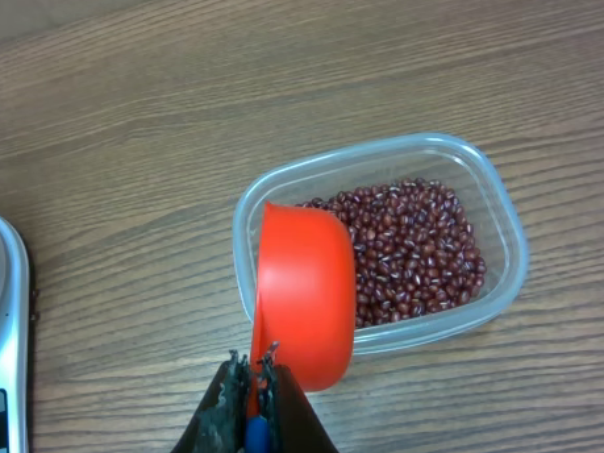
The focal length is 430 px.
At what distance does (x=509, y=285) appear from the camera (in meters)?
0.232

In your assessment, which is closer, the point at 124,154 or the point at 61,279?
the point at 61,279

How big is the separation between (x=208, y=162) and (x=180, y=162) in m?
0.025

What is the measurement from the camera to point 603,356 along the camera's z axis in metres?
0.283

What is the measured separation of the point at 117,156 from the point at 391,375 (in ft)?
0.954

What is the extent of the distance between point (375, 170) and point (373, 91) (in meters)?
0.124

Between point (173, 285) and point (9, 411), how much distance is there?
14.0cm

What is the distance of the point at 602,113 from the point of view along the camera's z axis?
1.137 ft

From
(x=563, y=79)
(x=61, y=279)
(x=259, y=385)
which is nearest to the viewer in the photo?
(x=259, y=385)

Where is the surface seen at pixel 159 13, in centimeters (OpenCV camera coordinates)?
(-14.9, -22.3, 43.5)

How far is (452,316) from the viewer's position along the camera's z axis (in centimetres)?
23.1

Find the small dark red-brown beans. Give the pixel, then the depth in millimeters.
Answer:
[415,245], 273 millimeters

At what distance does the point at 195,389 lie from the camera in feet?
0.967

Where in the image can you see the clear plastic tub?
(509,245)

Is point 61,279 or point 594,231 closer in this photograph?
point 594,231

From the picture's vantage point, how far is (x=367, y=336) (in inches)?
9.08

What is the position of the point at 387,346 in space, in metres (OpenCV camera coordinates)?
(0.045, 0.064, 0.231)

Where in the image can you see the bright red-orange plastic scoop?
[303,304]

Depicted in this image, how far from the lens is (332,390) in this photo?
11.32 inches

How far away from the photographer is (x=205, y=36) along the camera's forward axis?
41.7cm
